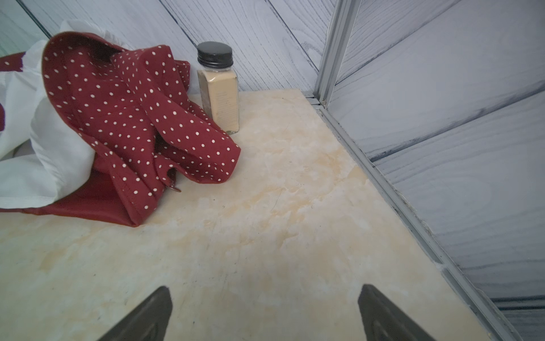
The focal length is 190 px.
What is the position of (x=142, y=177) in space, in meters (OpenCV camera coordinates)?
(-0.129, 0.002, 0.194)

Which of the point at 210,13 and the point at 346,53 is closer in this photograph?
the point at 210,13

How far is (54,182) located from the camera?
0.575 ft

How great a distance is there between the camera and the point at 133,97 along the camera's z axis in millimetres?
206

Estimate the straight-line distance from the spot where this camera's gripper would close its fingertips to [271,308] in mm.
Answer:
77

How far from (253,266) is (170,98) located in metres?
0.19

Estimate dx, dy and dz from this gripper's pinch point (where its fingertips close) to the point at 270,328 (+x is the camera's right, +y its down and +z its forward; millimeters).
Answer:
(1, 59, 51)

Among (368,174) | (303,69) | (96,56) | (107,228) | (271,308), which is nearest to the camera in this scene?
(271,308)

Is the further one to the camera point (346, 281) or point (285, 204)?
point (285, 204)

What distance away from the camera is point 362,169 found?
0.29 meters

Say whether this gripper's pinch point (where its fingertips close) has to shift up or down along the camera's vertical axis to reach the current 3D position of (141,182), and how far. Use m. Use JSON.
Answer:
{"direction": "up", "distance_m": 0.044}

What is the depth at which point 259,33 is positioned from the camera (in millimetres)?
341

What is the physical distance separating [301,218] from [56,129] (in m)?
0.25

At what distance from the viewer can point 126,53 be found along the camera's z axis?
0.21 meters

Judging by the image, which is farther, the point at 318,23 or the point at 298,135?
the point at 318,23

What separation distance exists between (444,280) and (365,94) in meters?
0.28

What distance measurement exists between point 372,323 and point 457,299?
0.16 meters

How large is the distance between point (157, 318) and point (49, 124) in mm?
207

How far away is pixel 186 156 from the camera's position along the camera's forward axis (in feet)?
0.74

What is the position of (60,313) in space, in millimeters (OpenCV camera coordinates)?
(-151, 93, 138)

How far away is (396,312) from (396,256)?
0.15 m

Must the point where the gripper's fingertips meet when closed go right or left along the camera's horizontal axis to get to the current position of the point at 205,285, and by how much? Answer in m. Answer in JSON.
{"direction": "left", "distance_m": 0.053}

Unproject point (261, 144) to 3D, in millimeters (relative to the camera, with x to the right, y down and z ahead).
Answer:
(-11, -41, 273)

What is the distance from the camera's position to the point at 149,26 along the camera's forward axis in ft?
0.99

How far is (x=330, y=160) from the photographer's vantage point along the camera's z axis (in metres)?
0.27

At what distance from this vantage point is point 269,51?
14.55 inches

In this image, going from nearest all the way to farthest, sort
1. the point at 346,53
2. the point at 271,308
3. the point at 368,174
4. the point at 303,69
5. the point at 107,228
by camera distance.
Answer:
the point at 271,308
the point at 107,228
the point at 368,174
the point at 346,53
the point at 303,69
